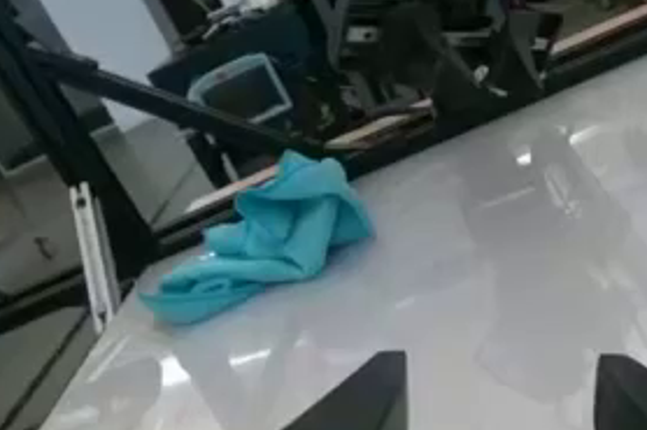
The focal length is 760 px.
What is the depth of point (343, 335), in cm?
47.7
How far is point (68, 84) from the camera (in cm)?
70.1
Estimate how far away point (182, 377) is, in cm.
51.8
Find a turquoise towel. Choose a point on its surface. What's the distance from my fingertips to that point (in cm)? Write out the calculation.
Where the fingertips would meet: at (508, 379), depth ≈ 10.9 cm
Turquoise towel: at (306, 219), depth ≈ 56.9 cm
Ahead = object depth − fingertip depth = 56.9 − 10.9 = 46.0 cm
Right of the fingertips ≈ -10.8 cm
Down from the fingertips ≈ -4.3 cm
Straight-line distance = √(ahead² + right² + down²) = √(46.0² + (-10.8)² + (-4.3)²) = 47.4 cm
